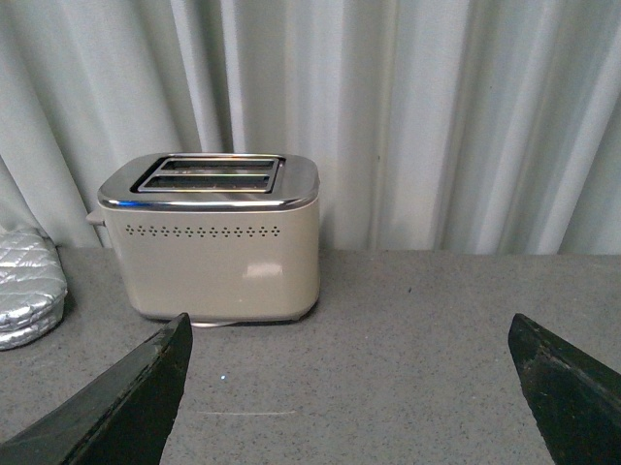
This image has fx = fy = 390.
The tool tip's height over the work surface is 11.1in.
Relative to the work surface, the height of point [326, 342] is 0.0in.
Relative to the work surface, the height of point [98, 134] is 7.7in.
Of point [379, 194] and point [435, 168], point [379, 194] is lower.
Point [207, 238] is 5.5in above the work surface.
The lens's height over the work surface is 13.8in.
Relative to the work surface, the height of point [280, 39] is 12.7in.
